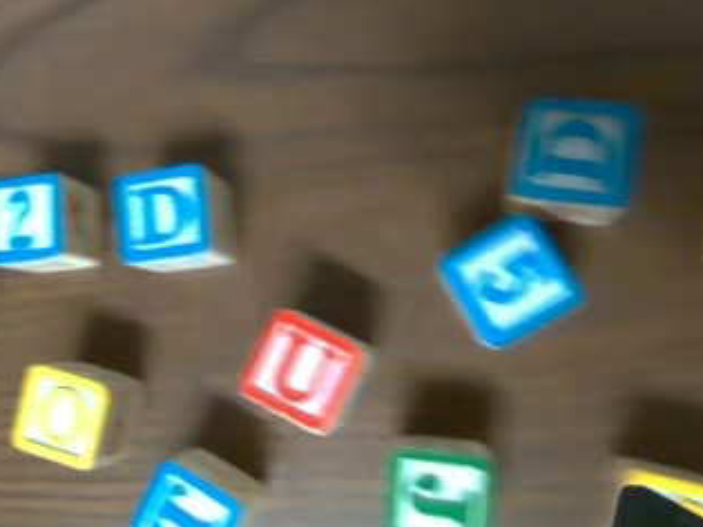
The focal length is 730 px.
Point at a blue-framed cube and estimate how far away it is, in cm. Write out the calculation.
Location: (512, 286)
Opposite edges: (461, 312), (558, 252)
Apparent size = √((558 - 461)² + (312 - 252)²) = 114 px
True size ≈ 3.2 cm
Distance from the camera = focal length × true size / apparent size = 730 × 3.2 / 114 = 20.5 cm
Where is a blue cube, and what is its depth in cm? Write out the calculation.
Location: (170, 199)
Opposite edges: (168, 169), (178, 269)
Apparent size = √((178 - 168)² + (269 - 169)²) = 100 px
True size ≈ 3.3 cm
Distance from the camera = focal length × true size / apparent size = 730 × 3.3 / 100 = 24.1 cm
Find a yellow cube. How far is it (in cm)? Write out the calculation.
Location: (81, 398)
Opposite edges: (21, 401), (131, 428)
Apparent size = √((131 - 21)² + (428 - 401)²) = 113 px
True size ≈ 3.9 cm
Distance from the camera = focal length × true size / apparent size = 730 × 3.9 / 113 = 25.2 cm
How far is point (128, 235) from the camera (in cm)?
24.0
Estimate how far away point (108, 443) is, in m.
0.250
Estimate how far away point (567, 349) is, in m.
0.233
